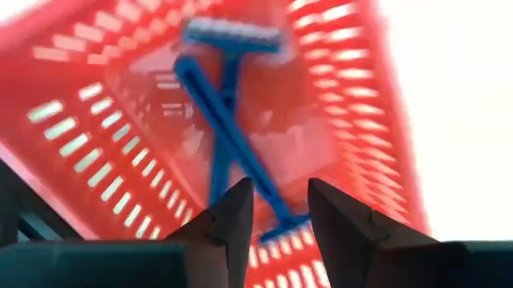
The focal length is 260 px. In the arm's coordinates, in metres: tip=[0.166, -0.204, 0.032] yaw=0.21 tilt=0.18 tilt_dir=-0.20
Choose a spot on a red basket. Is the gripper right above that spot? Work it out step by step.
Red basket: at (120, 152)
Where the gripper would land: (264, 149)
Error right in the picture ≈ -0.071 m
Error up in the picture ≈ 0.010 m
Picture right, in the arm's axes = (cos(yaw), sin(yaw)) = (cos(0.21), sin(0.21)) = (0.978, 0.208)
Picture up, in the arm's axes = (-sin(yaw), cos(yaw)) = (-0.208, 0.978)
Move = error right × picture right + error up × picture up = -0.071 × (0.978, 0.208) + 0.010 × (-0.208, 0.978) = (-0.072, -0.005) m
New position = tip + move = (0.166, -0.204) + (-0.072, -0.005) = (0.094, -0.209) m
Distance to move = √((-0.072)² + (-0.005)²) = 0.072 m
Lined up (within 0.02 m)? 0.072 ≥ 0.02, so no
